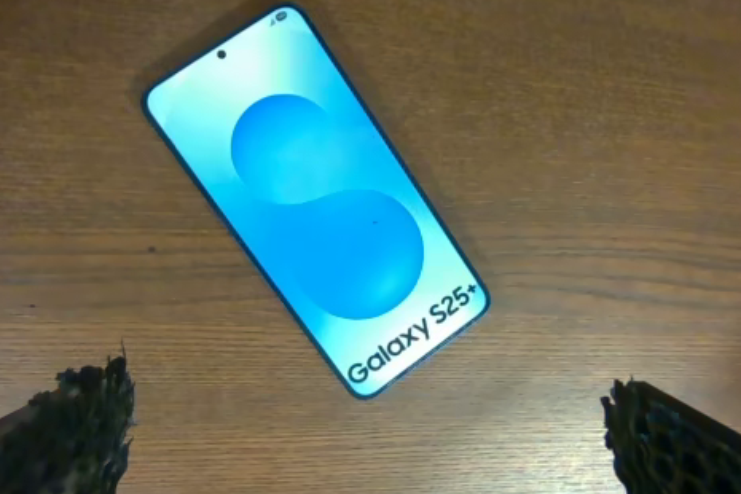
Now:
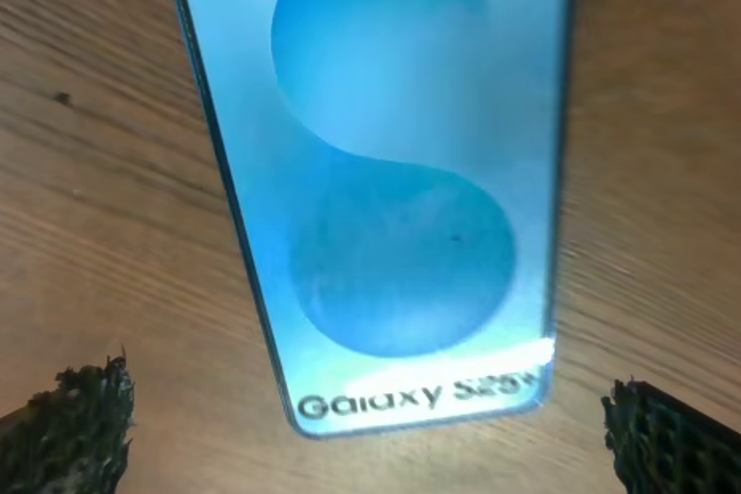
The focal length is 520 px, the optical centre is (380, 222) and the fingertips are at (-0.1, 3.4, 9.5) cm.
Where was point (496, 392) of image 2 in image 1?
[458, 307]
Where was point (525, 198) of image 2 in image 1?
[396, 185]
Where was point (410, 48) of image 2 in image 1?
[301, 142]
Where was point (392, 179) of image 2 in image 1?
[325, 206]
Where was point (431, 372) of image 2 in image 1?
[412, 311]
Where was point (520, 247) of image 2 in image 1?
[412, 212]
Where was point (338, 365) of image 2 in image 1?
[356, 333]
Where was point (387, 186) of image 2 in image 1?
[324, 211]
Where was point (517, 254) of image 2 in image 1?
[413, 217]
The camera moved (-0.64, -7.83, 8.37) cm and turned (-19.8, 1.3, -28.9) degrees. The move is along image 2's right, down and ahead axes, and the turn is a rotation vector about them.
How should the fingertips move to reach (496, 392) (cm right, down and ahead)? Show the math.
Same point in image 1: (458, 307)
Lens distortion: small
Without the rotation = (458, 307) rotated by (19.8, -1.3, 28.9) degrees = (440, 157)
Disparity in y = 157 − 392 = -235 px
Pixels from centre = 157 − 222 = -65 px
Depth = (focal length × move down − pixels from centre × move ahead) ÷ disparity = (520 × (-7.83) − (-65) × 8.37) ÷ (-235) = (-4071.6 − (-544.05)) ÷ (-235) = -3527.55 ÷ (-235) = 15.0 cm
Right of the camera = (x − centre x) × depth ÷ focal length = (496 − 380) × 15.0 ÷ 520 = 3.3 cm
Down from the camera = (y − centre y) × depth ÷ focal length = (392 − 222) × 15.0 ÷ 520 = 4.9 cm
Offset = (right, down, depth) − fingertips = (3.3, 4.9, 15.0) − (-0.1, 3.4, 9.5) = (3.4, 1.5, 5.5) cm
Between the fingers? no
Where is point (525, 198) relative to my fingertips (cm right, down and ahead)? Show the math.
Same point in image 1: (396, 185)
Lens distortion: small
Without the rotation = (396, 185) rotated by (19.8, -1.3, 28.9) degrees = (450, 11)
Disparity in y = 11 − 198 = -187 px
Pixels from centre = 11 − 222 = -211 px
Depth = (focal length × move down − pixels from centre × move ahead) ÷ disparity = (520 × (-7.83) − (-211) × 8.37) ÷ (-187) = (-4071.6 − (-1766.07)) ÷ (-187) = -2305.53 ÷ (-187) = 12.3 cm
Right of the camera = (x − centre x) × depth ÷ focal length = (525 − 380) × 12.3 ÷ 520 = 3.4 cm
Down from the camera = (y − centre y) × depth ÷ focal length = (198 − 222) × 12.3 ÷ 520 = -0.6 cm
Offset = (right, down, depth) − fingertips = (3.4, -0.6, 12.3) − (-0.1, 3.4, 9.5) = (3.5, -4.0, 2.8) cm
Between the fingers? no
